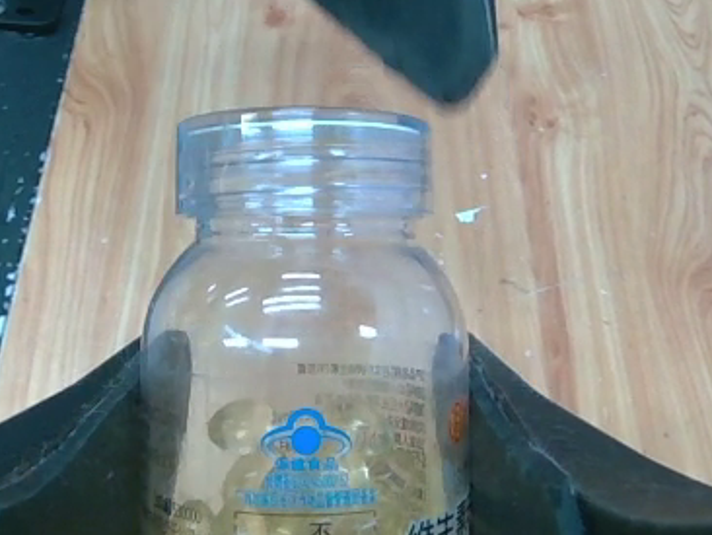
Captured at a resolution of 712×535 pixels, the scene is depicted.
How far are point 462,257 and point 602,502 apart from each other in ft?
1.089

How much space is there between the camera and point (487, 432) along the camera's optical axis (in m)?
0.101

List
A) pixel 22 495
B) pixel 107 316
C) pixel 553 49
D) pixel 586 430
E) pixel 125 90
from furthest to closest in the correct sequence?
pixel 553 49
pixel 125 90
pixel 107 316
pixel 586 430
pixel 22 495

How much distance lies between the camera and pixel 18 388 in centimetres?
34.0

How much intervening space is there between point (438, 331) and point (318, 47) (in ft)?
1.233

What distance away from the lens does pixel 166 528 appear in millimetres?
99

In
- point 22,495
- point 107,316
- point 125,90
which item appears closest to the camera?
point 22,495

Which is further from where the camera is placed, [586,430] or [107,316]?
[107,316]

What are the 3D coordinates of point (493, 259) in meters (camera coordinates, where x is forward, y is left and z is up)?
(0.396, -0.071, 0.004)

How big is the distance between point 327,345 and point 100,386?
37mm

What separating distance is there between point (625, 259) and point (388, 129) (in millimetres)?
332

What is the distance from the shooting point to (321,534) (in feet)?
0.305

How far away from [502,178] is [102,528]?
0.351 metres

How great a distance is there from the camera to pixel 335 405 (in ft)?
0.311

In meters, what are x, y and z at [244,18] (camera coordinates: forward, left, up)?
(0.457, 0.068, 0.152)

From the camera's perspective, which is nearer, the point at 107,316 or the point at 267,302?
the point at 267,302

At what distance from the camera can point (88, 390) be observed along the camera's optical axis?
0.358 ft

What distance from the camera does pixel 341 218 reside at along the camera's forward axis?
100 millimetres

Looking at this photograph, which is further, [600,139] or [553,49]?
[553,49]

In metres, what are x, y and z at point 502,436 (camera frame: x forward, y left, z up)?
(0.093, -0.018, -0.021)

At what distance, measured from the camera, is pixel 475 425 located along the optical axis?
0.109m

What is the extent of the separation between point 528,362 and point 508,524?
0.951 feet

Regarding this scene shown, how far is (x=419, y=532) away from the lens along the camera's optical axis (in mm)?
98
